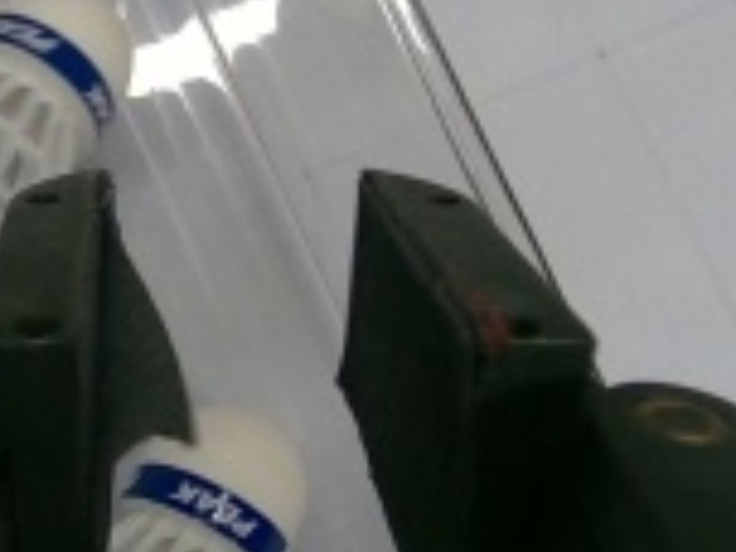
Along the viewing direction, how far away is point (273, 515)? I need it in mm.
150 millimeters

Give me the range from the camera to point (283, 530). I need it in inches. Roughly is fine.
6 inches

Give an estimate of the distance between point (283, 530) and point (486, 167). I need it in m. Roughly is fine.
0.08 meters

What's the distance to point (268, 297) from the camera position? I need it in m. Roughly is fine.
0.18 meters

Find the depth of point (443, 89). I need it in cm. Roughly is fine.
20 centimeters

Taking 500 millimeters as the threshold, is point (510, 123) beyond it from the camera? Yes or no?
no

